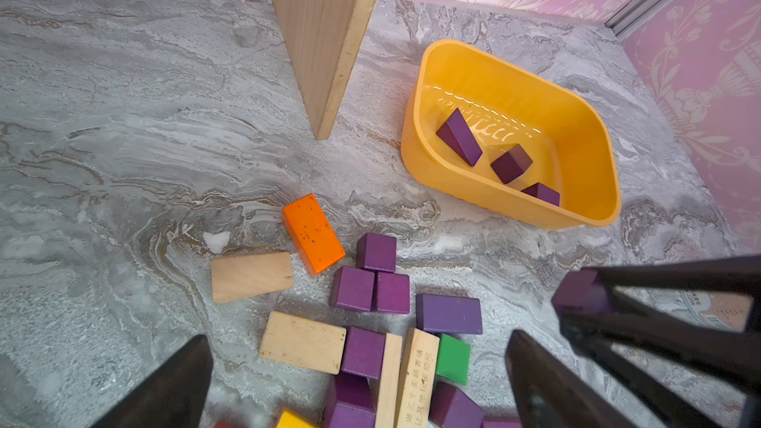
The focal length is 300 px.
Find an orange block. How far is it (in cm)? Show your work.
Location: (320, 250)
Edges: (294, 202), (329, 266)
Apparent size = sqrt((329 - 294)^2 + (266 - 202)^2) = 73 px
True size ≈ 5.9 cm
Depth = focal length * true size / apparent size = 300 * 5.9 / 73 = 24.2 cm
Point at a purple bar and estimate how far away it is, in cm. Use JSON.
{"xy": [350, 409], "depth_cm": 20.8}
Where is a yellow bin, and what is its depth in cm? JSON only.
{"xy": [513, 106], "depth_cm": 39.6}
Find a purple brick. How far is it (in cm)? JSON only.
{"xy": [454, 130], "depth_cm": 35.0}
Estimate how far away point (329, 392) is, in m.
0.23
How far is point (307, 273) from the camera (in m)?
0.27
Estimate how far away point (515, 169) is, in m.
0.35
